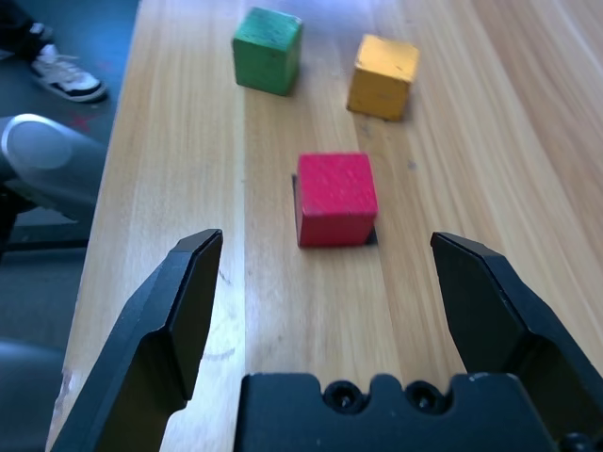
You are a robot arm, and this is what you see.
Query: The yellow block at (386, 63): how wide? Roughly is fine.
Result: Approx. 4 cm.
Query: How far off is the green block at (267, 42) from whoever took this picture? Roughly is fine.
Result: Approx. 25 cm.
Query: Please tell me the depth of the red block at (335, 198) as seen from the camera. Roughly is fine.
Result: Approx. 20 cm.
